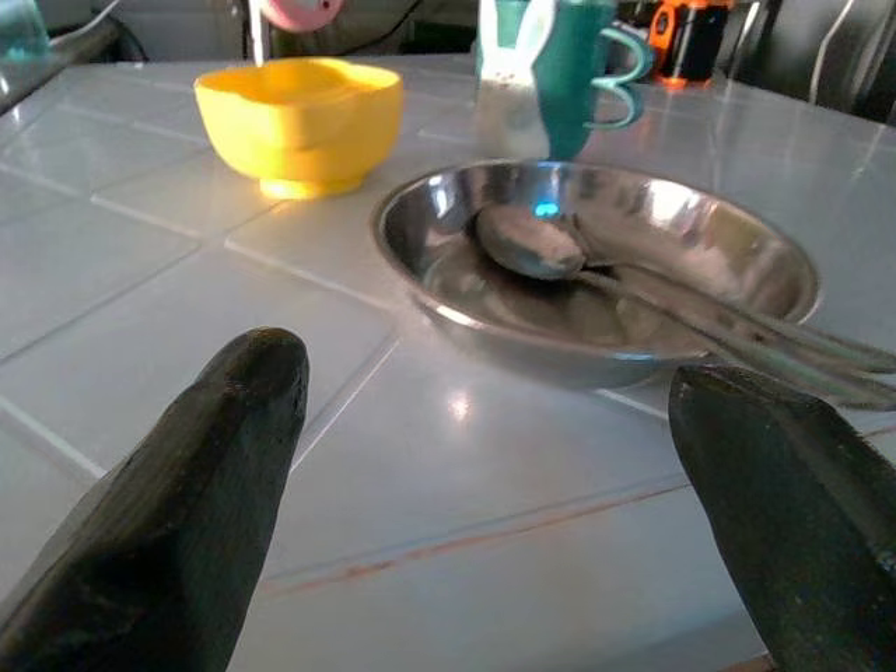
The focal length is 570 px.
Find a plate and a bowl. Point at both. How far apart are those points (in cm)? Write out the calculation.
Plate: at (700, 247), depth ≈ 24.8 cm
Bowl: at (300, 123), depth ≈ 25.4 cm
Difference in the image plane ≈ 18.6 cm
Depth difference = 25.4 − 24.8 = 0.6 cm
Total distance = √(difference in the image plane² + depth difference²) = √(18.6² + 0.6²) = 18.6 cm
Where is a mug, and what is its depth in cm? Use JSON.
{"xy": [553, 70], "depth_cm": 32.1}
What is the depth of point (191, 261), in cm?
25.5
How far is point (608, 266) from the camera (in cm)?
25.6
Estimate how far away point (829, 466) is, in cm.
6.4
